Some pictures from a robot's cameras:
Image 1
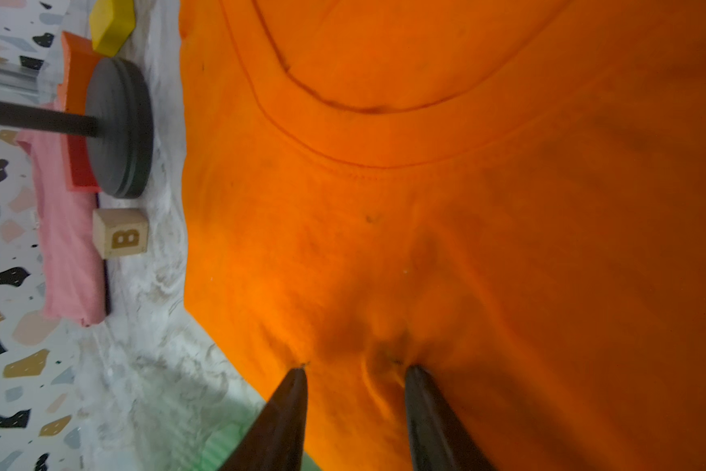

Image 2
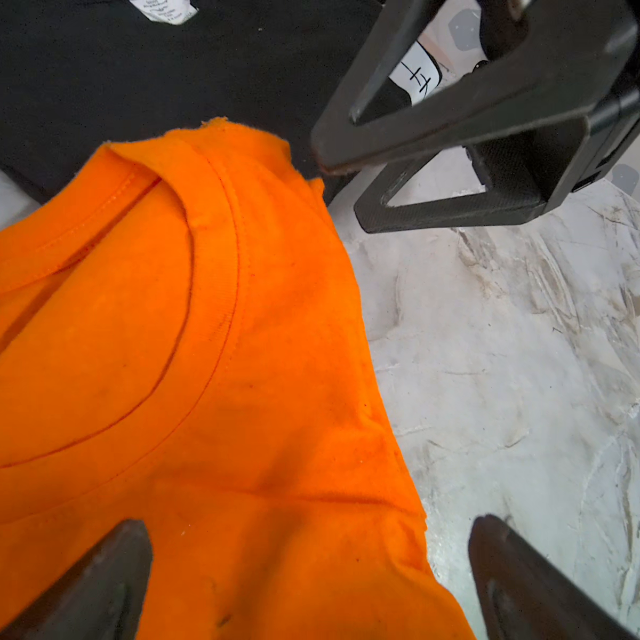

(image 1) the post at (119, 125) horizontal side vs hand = left
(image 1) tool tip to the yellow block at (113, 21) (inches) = 12
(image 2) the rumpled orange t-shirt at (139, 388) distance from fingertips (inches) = 3
